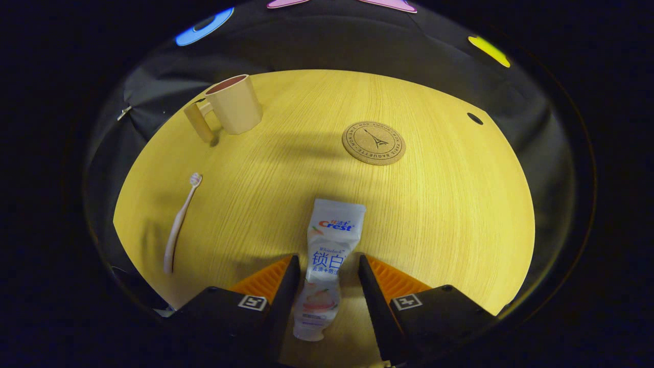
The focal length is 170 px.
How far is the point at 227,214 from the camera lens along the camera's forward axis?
0.545 feet

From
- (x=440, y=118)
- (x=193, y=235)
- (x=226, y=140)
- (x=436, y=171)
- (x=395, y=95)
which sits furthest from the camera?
(x=395, y=95)

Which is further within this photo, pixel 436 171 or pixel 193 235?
pixel 436 171

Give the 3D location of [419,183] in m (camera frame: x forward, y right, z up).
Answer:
(0.184, 0.116, 0.008)

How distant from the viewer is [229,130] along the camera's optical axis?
0.225 meters

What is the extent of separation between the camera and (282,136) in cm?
22.7

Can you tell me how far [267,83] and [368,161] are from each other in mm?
407

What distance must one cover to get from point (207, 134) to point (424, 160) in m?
0.327

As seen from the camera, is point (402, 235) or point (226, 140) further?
point (226, 140)

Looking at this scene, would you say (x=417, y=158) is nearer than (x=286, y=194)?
No

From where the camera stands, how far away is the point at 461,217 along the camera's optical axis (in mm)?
157

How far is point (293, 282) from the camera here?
110mm

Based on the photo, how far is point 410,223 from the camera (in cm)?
15.8

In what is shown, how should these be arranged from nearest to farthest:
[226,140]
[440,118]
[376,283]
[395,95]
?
[376,283] → [226,140] → [440,118] → [395,95]

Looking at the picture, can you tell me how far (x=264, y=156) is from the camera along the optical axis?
0.682 ft

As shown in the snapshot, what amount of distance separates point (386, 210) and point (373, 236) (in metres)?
0.035

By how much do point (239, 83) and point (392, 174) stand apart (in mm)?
256

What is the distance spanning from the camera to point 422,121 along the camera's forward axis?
25.2cm

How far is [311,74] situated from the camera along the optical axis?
372 millimetres

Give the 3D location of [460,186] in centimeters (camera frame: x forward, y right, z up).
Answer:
(18.1, 19.1, 0.4)

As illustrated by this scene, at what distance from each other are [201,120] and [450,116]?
1.608ft

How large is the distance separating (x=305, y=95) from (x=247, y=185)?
10.00 inches

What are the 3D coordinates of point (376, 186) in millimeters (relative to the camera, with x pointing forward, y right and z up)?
(182, 56, 3)
